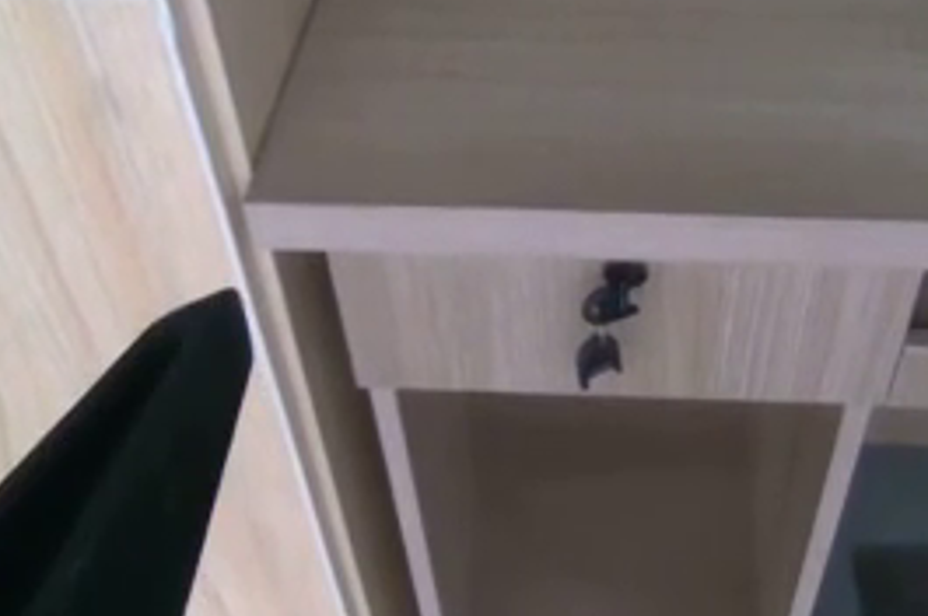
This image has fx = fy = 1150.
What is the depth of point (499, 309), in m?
0.577
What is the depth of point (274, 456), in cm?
65.3
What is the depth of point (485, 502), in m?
1.059
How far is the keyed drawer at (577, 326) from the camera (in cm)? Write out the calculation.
Physical size ≈ 28.6 cm
Edges: (346, 319), (902, 337)
Size in the image = √((902 − 346)² + (337 − 319)²) = 556 px
Distance = focal length × physical size / size in the image = 1150 × 28.6 / 556 = 59.2 cm
